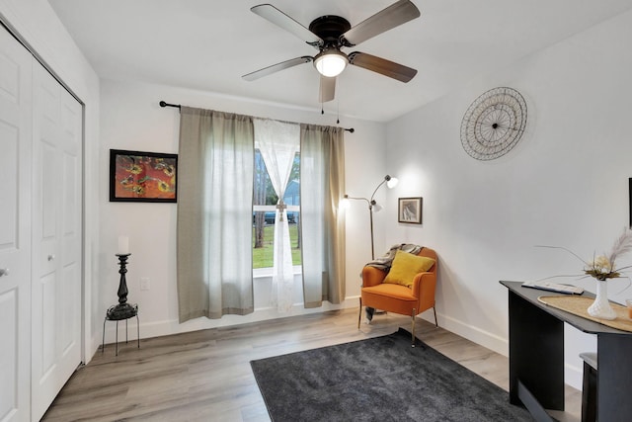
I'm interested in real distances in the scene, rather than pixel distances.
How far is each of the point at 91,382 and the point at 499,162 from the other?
12.4 feet

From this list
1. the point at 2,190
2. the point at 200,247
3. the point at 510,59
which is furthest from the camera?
the point at 200,247

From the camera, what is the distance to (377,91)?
10.1 feet

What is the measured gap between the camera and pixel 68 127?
6.97 ft

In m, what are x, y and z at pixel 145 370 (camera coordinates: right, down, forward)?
(-1.38, 1.29, 2.34)

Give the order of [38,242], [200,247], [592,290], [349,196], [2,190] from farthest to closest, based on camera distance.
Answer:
1. [349,196]
2. [200,247]
3. [592,290]
4. [38,242]
5. [2,190]

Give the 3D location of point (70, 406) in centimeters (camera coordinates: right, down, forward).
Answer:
(-160, 128, 188)

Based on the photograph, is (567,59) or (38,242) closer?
(38,242)

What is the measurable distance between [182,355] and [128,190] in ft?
5.39

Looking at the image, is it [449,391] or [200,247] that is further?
[200,247]

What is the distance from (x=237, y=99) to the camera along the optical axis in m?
3.27

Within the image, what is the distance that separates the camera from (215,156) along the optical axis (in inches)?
123

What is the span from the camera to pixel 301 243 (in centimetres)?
355

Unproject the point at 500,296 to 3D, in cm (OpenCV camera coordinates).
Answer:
(167, 78, 262)

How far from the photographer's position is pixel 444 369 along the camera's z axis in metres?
2.34

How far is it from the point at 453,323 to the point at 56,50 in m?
4.05

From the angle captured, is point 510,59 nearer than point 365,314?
Yes

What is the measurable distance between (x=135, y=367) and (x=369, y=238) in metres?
2.90

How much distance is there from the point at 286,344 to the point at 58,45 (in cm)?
291

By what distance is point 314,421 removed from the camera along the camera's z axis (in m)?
1.75

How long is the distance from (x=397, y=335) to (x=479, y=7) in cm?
281

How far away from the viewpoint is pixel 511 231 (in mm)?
2521

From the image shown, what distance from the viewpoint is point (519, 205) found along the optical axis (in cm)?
246
